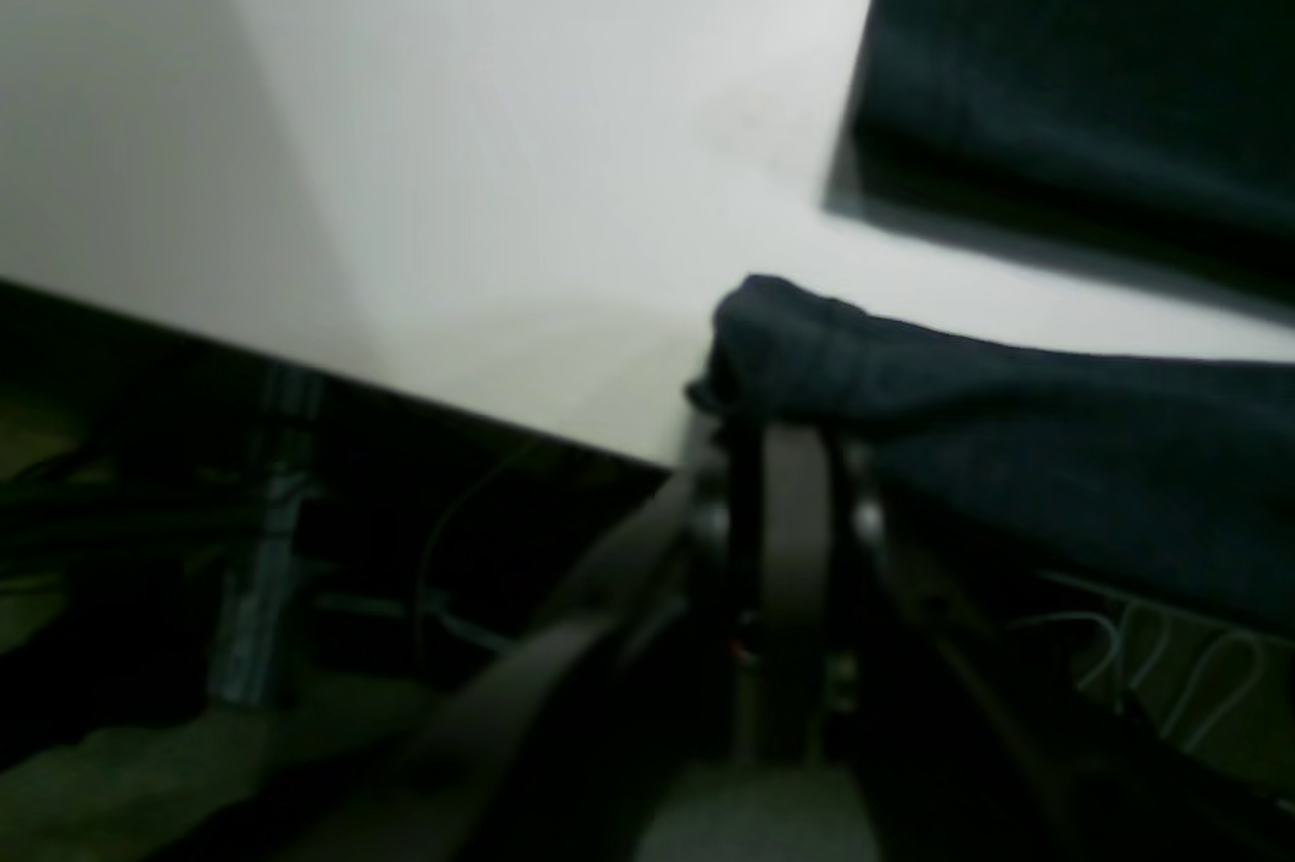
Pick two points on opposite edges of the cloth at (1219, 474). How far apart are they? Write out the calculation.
Actual span ≈ 5.1 cm
Opposite edges: (1184, 607), (1249, 365)
Span in pixels = √((1249 − 1184)² + (607 − 365)²) = 251 px
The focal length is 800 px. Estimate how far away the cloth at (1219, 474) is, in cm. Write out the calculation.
Depth = focal length × actual span / span in pixels = 800 × 5.1 / 251 = 16.3 cm
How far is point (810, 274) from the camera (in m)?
0.173
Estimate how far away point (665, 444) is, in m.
0.174
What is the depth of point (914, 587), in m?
0.087
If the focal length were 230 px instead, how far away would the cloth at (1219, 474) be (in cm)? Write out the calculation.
Depth = focal length × actual span / span in pixels = 230 × 5.1 / 251 = 4.7 cm
